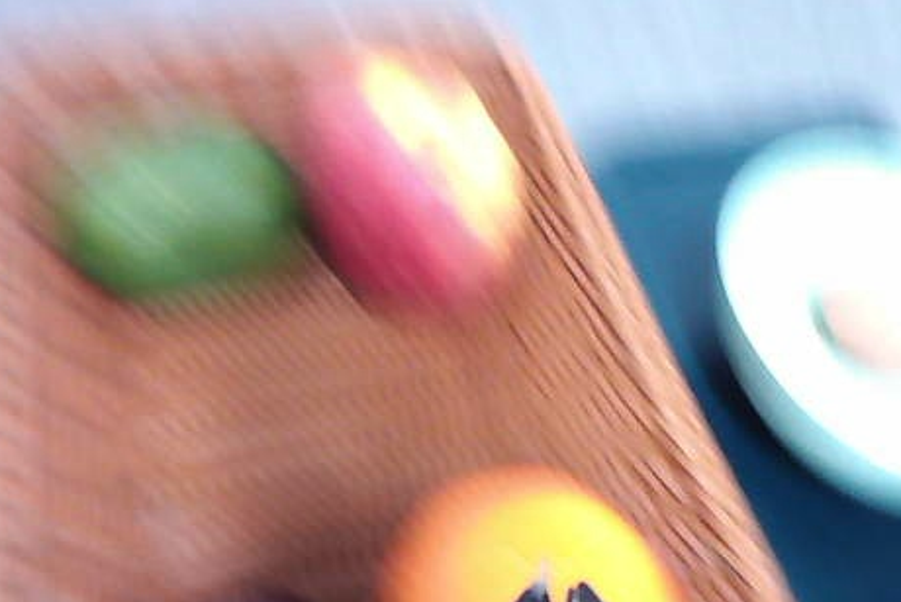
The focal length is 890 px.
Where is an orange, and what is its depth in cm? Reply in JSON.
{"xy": [504, 528], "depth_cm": 23.8}
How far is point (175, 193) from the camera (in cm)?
28.9
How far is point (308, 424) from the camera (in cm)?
30.9
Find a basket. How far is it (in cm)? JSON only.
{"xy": [163, 463], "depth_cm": 29.1}
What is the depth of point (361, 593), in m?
0.283
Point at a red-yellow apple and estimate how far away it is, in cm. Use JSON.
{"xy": [412, 175], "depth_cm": 28.6}
